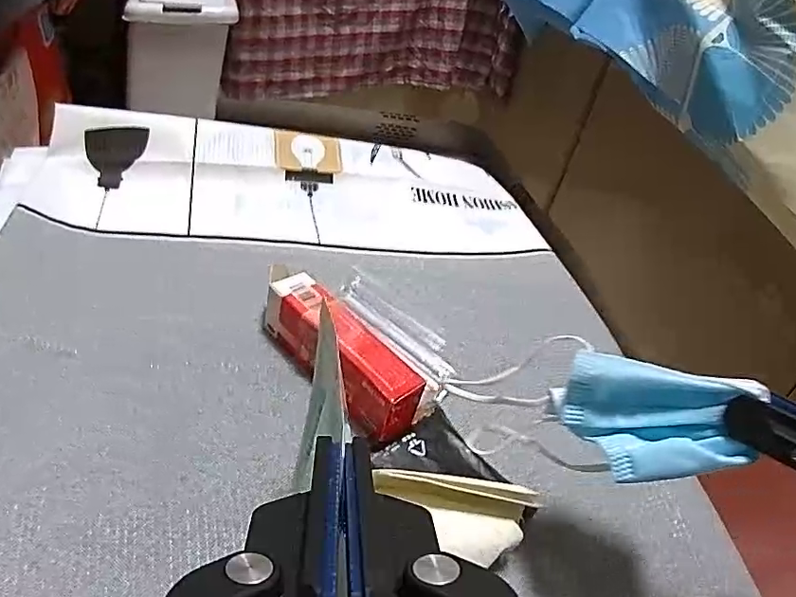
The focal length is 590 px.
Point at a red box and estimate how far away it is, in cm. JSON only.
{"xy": [388, 398], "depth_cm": 28.1}
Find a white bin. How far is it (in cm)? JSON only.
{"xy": [177, 38], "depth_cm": 86.0}
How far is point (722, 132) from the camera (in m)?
0.552
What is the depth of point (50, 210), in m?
0.381
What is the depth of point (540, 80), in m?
1.064
